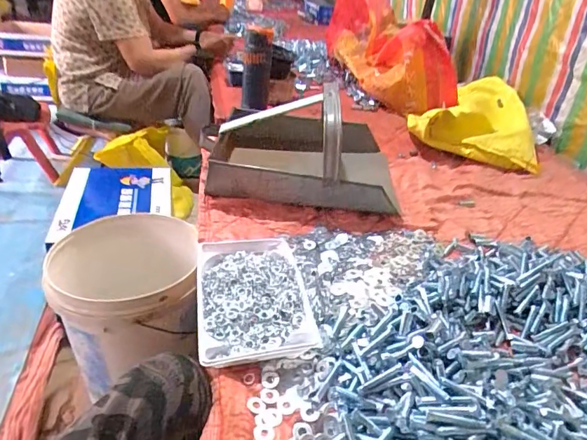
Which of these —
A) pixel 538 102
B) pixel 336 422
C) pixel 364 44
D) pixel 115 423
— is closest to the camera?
pixel 115 423

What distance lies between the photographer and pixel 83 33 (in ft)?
3.678

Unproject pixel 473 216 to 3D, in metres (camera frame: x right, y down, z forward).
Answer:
(0.355, -0.008, 0.872)

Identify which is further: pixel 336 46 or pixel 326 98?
pixel 336 46

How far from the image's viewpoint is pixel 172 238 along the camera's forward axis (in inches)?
36.21

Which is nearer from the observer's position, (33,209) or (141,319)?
(141,319)

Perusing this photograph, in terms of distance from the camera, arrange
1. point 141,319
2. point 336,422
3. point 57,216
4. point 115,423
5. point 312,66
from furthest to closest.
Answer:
1. point 312,66
2. point 57,216
3. point 141,319
4. point 336,422
5. point 115,423

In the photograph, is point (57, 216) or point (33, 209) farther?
point (33, 209)

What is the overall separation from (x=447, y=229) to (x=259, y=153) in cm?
44.9

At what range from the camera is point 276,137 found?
0.970 m

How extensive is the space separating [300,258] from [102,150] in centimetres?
97.3

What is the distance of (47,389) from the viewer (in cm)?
96.3

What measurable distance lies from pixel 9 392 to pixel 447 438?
37.70 inches

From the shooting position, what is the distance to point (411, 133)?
3.608ft

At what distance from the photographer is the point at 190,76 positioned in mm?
1183

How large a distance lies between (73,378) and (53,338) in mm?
123

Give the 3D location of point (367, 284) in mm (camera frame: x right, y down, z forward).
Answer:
(109, 96, 649)

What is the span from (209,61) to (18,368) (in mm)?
987

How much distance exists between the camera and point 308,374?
0.545 metres

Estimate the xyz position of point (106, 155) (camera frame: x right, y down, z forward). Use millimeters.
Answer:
(-593, -204, 1400)

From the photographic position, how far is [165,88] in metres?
1.283

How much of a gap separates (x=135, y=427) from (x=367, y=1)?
1.371m

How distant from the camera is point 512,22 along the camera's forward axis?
1.262m
